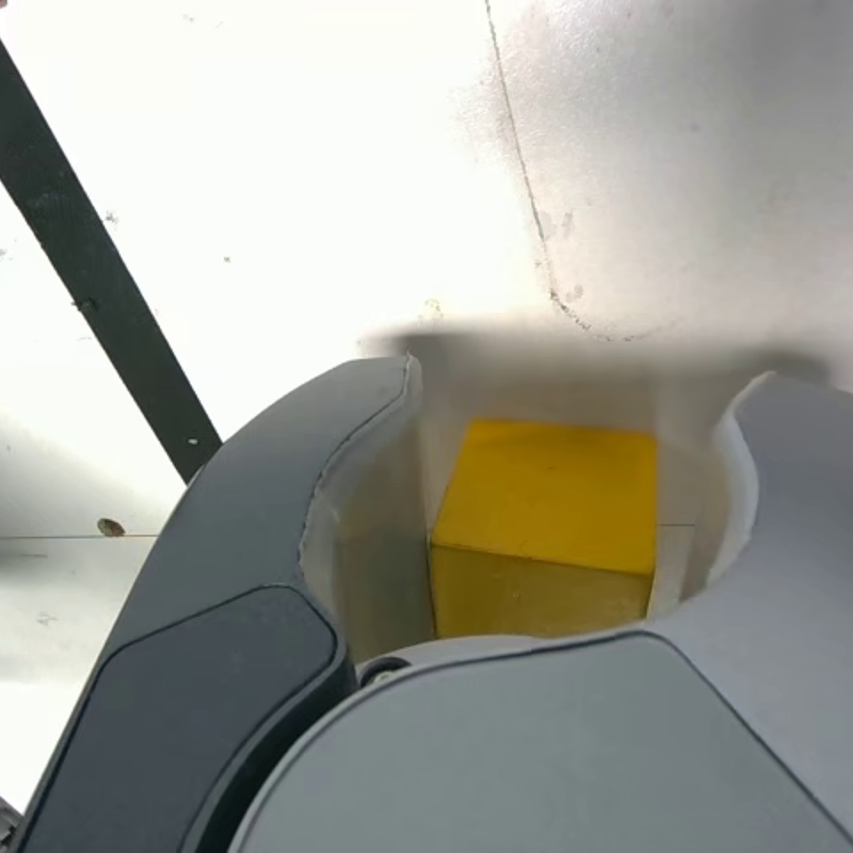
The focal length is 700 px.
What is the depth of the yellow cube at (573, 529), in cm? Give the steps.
True size ≈ 3.9 cm
Edge pixels: (434, 529), (654, 529)
Size in the image = 654 − 434 = 220 px
Distance from the camera = focal length × true size / size in the image = 700 × 3.9 / 220 = 12.4 cm
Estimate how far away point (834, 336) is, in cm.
12.4
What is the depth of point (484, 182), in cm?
12.4
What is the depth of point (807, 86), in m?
0.10
